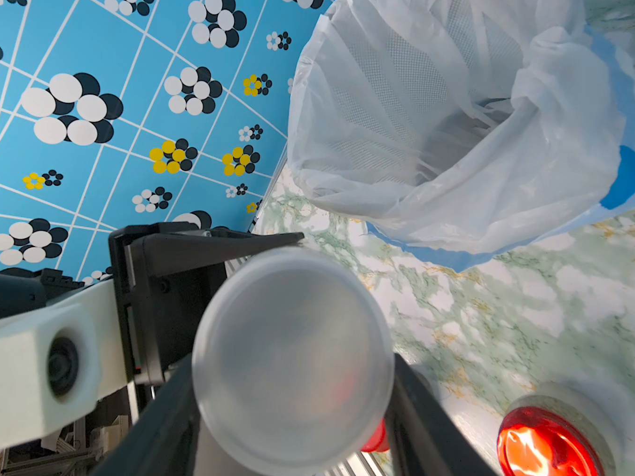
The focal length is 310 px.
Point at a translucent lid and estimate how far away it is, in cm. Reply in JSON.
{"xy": [294, 361], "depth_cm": 8.6}
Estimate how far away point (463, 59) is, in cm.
36.7
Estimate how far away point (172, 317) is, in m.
0.172
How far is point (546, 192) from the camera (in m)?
0.200
